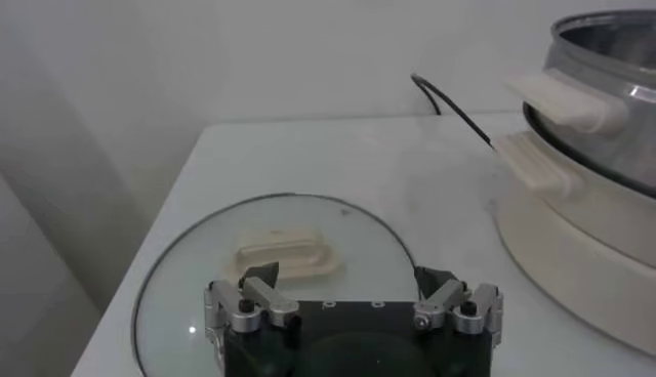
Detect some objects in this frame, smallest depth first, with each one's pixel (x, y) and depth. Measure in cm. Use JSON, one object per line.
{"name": "metal steamer pot", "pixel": [592, 99], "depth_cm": 23.1}
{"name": "white electric cooker", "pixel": [580, 222], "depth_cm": 27.6}
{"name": "glass pot lid", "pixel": [167, 330], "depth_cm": 30.1}
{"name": "black power cord", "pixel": [419, 81], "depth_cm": 52.2}

